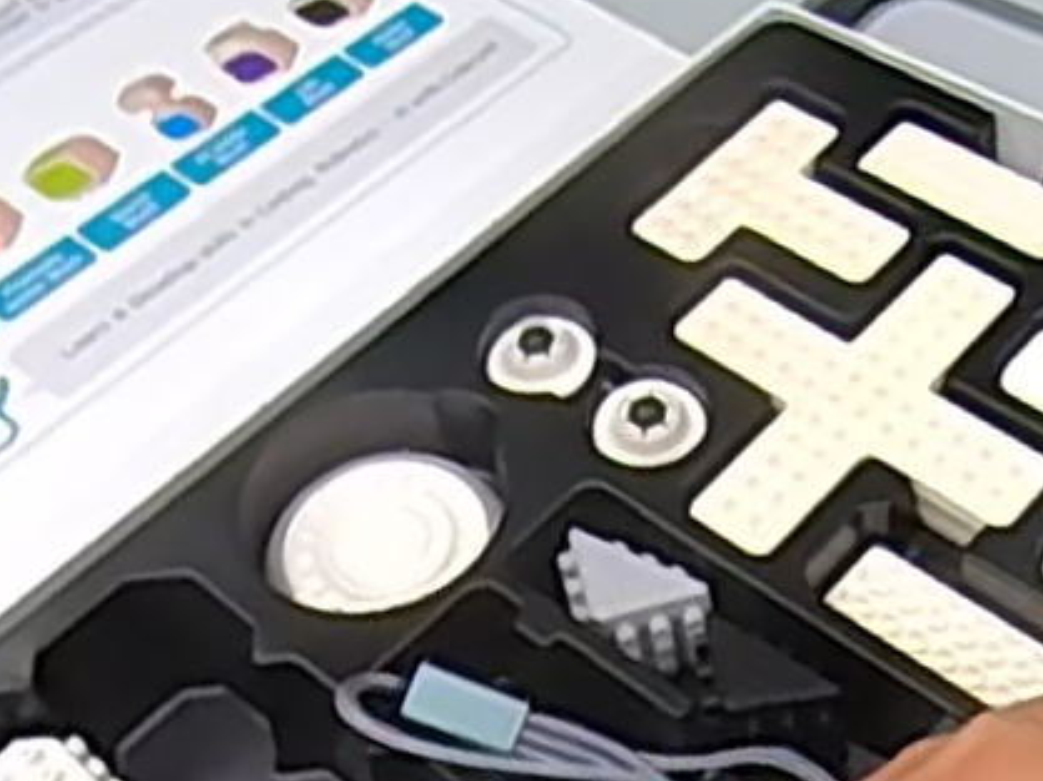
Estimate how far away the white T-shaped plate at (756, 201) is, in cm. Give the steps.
Opposite edges: (676, 260), (833, 124)
Actual span ≈ 5.6 cm
Span in pixels = √((833 - 676)² + (260 - 124)²) = 208 px
Focal length ≈ 1860 px
Depth = focal length · actual span / span in pixels = 1860 · 5.6 / 208 = 50.1 cm
